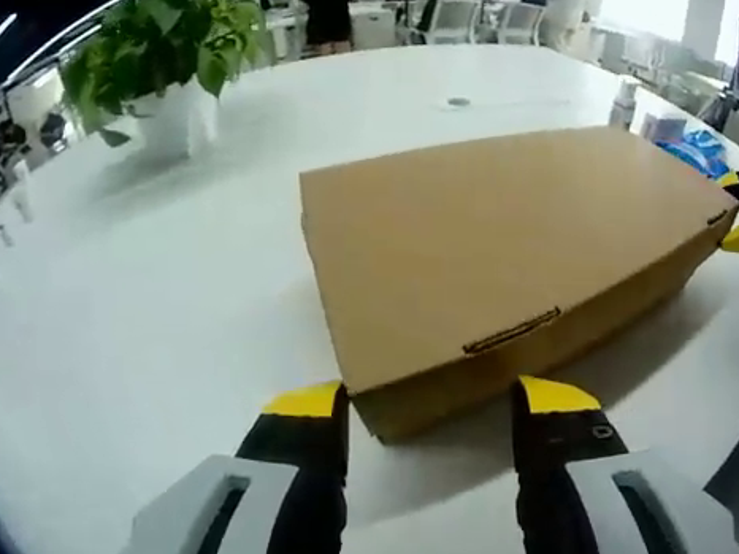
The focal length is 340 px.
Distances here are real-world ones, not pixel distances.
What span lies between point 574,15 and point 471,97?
3.319m

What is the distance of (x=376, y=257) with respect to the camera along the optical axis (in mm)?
138

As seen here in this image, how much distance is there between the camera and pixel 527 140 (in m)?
0.198

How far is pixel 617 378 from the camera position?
175mm

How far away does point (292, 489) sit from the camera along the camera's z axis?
6.3cm

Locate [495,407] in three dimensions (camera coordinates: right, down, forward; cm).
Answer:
(7.3, 8.1, 18.4)

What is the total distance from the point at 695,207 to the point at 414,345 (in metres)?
0.193

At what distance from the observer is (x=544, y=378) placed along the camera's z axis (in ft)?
0.616

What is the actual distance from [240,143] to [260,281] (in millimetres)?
307

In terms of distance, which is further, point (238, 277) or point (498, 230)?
point (238, 277)

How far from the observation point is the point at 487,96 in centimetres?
52.6

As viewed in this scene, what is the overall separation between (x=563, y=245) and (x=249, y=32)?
0.558 metres

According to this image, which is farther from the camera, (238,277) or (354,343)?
(238,277)

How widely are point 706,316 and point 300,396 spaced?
12.62 inches

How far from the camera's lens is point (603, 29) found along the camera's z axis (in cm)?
269.5

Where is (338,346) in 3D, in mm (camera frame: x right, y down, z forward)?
(-11, 23, 111)

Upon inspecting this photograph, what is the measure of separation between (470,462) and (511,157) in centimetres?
18.4

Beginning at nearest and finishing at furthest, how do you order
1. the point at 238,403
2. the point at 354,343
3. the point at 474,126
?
the point at 354,343 < the point at 238,403 < the point at 474,126

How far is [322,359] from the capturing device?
0.223 metres

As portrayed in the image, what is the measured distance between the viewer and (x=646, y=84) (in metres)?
2.677

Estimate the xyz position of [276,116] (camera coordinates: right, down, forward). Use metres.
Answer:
(-0.176, -0.275, 0.534)

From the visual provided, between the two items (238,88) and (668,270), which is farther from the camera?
(238,88)

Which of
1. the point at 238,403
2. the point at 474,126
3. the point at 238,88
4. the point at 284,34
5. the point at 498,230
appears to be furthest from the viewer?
the point at 284,34
